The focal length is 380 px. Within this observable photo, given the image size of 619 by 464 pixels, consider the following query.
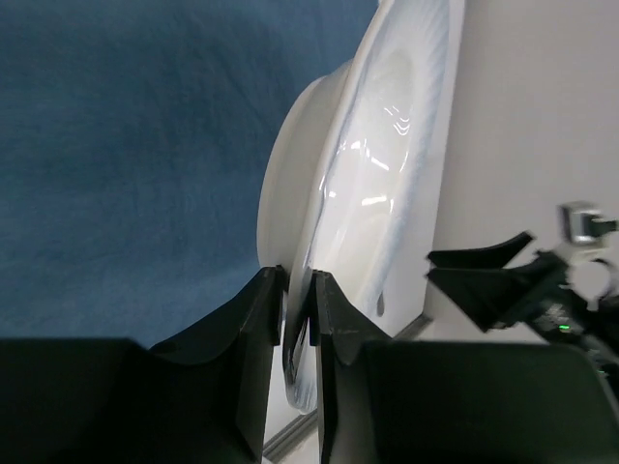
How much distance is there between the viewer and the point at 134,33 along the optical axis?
242mm

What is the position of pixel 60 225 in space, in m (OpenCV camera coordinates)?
(-0.158, -0.006, 0.239)

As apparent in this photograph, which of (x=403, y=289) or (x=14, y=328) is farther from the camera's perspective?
(x=403, y=289)

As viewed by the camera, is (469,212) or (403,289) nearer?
(403,289)

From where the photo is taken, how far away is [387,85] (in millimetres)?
184

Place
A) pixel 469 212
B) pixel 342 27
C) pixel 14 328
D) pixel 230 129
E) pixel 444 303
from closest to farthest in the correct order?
pixel 14 328 → pixel 230 129 → pixel 342 27 → pixel 469 212 → pixel 444 303

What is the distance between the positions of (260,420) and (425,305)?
0.87 m

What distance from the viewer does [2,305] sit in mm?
225

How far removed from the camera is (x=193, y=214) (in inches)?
12.43

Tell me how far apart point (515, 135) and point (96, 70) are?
0.73 meters

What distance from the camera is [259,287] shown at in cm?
12.1

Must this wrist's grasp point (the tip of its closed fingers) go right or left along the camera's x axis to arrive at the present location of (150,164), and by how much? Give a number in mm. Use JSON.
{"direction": "left", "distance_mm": 110}

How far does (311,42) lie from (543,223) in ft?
1.95

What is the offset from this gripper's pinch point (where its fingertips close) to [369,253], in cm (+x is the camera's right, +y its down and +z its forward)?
(4.4, -0.5, 9.2)

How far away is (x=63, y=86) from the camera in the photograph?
221 millimetres

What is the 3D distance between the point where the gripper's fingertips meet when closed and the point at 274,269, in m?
0.01

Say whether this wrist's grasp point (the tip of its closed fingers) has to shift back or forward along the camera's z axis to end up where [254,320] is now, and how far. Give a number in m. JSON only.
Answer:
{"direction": "back", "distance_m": 0.054}

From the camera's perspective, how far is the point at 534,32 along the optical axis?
0.68 metres

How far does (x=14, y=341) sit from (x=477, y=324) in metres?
0.40

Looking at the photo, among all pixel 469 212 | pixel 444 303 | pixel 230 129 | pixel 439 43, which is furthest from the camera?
pixel 444 303

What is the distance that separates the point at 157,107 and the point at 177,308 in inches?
6.45

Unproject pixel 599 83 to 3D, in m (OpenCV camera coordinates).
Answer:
(0.488, -0.256, 0.633)

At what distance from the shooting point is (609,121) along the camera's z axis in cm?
63.5

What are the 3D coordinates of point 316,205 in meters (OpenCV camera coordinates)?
(0.002, -0.009, 0.120)

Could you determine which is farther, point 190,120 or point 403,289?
point 403,289

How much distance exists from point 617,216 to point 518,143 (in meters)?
0.21

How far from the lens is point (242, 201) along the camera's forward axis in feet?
1.16
